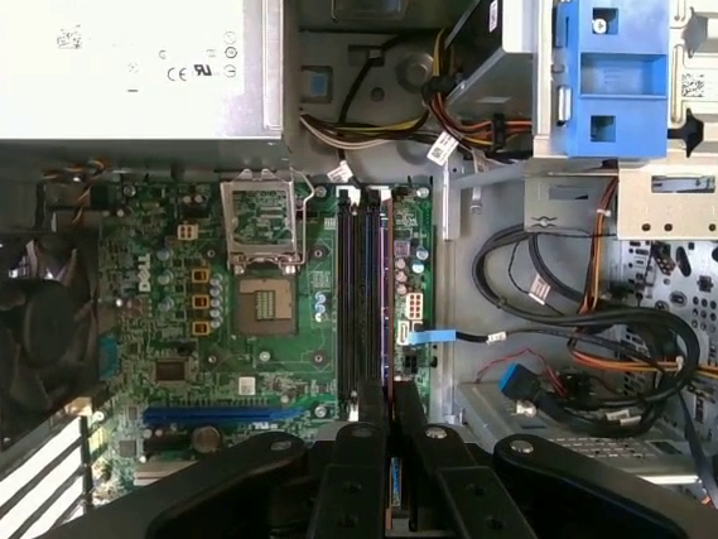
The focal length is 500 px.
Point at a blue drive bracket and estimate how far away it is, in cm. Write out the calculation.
Position in the image: (612, 18)
Edge pixels: (554, 55), (668, 56)
Size in pixels = √((668 − 554)² + (56 − 55)²) = 114 px
Actual size ≈ 4.5 cm
Distance = focal length × actual size ÷ size in pixels = 500 × 4.5 ÷ 114 = 19.7 cm
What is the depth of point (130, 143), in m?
0.21
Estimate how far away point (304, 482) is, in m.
0.10
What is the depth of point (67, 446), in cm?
32.9
